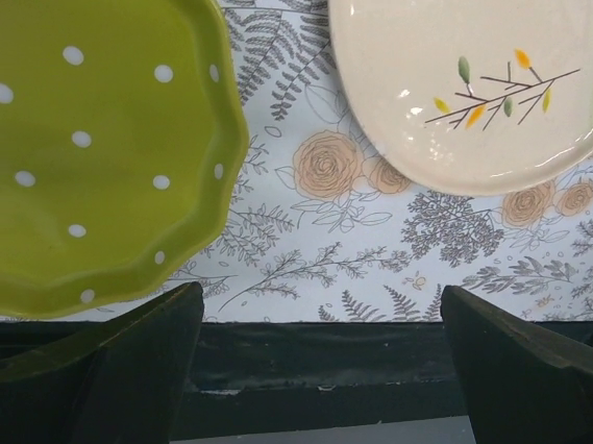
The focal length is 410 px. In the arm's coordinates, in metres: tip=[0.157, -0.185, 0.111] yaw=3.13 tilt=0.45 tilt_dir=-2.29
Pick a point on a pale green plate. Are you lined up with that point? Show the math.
Pale green plate: at (123, 131)
Going straight down, the gripper lands at: (272, 194)
Offset right in the image ≈ -0.066 m
Offset up in the image ≈ 0.042 m
Image right, in the arm's axes = (cos(yaw), sin(yaw)) = (cos(3.13), sin(3.13)) = (-1.000, 0.012)
Image up, in the arm's axes = (-sin(yaw), cos(yaw)) = (-0.012, -1.000)
Move = offset right × image right + offset up × image up = -0.066 × (-1.000, 0.012) + 0.042 × (-0.012, -1.000) = (0.065, -0.043) m
Goal = tip + move = (0.157, -0.185) + (0.065, -0.043) = (0.222, -0.228) m
Distance to move = √(0.065² + (-0.043)²) = 0.078 m
Lined up (within 0.02 m)? 0.078 ≥ 0.02, so no
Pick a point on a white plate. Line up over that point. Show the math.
White plate: at (483, 91)
Going straight down, the gripper lands at: (272, 194)
Offset right in the image ≈ 0.117 m
Offset up in the image ≈ 0.051 m
Image right, in the arm's axes = (cos(yaw), sin(yaw)) = (cos(3.13), sin(3.13)) = (-1.000, 0.012)
Image up, in the arm's axes = (-sin(yaw), cos(yaw)) = (-0.012, -1.000)
Move = offset right × image right + offset up × image up = 0.117 × (-1.000, 0.012) + 0.051 × (-0.012, -1.000) = (-0.118, -0.050) m
Goal = tip + move = (0.157, -0.185) + (-0.118, -0.050) = (0.039, -0.235) m
Distance to move = √((-0.118)² + (-0.050)²) = 0.128 m
Lined up already (within 0.02 m)? 0.128 ≥ 0.02, so no
